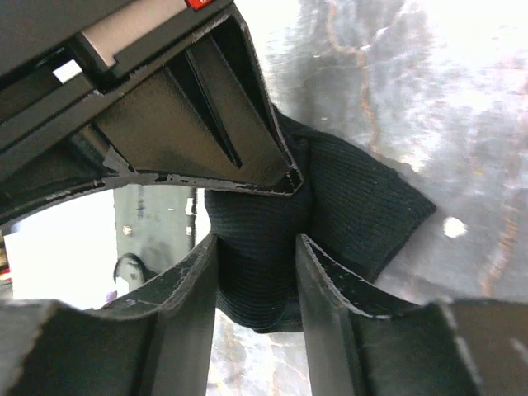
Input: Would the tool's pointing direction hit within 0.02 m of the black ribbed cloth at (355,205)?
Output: No.
